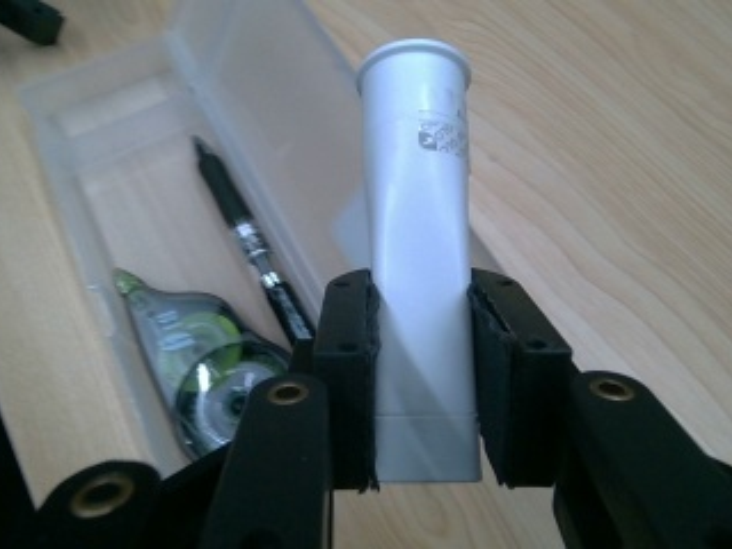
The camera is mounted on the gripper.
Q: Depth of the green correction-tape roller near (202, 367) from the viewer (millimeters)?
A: 183 millimeters
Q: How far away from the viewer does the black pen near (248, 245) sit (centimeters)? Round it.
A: 21 centimeters
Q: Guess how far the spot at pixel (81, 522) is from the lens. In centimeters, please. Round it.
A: 5 centimeters
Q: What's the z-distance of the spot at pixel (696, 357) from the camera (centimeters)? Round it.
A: 20 centimeters
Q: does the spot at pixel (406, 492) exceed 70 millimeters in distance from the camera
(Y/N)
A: Y
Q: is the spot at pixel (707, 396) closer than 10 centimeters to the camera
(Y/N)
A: N
